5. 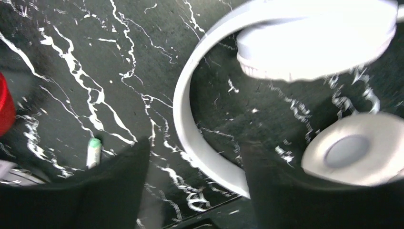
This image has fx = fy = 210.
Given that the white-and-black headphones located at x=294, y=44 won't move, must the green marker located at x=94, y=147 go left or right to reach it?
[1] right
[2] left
1
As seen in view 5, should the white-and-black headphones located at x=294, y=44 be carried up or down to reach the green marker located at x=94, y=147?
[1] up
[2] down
2
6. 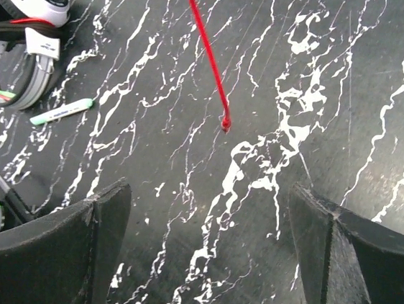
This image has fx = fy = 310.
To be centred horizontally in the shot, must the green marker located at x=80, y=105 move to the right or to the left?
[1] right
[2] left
1
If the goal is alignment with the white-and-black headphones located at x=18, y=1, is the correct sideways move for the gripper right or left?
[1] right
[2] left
2
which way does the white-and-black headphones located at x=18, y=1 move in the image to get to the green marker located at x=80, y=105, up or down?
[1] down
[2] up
1
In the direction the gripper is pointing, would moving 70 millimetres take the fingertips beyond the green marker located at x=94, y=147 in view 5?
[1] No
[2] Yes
2
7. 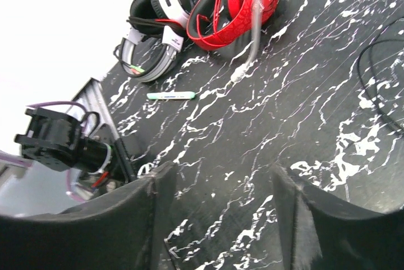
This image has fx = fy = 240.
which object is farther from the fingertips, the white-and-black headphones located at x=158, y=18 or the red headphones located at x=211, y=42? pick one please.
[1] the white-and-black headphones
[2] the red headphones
1
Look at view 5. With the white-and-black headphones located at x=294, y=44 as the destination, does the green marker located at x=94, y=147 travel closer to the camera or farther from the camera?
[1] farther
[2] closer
2
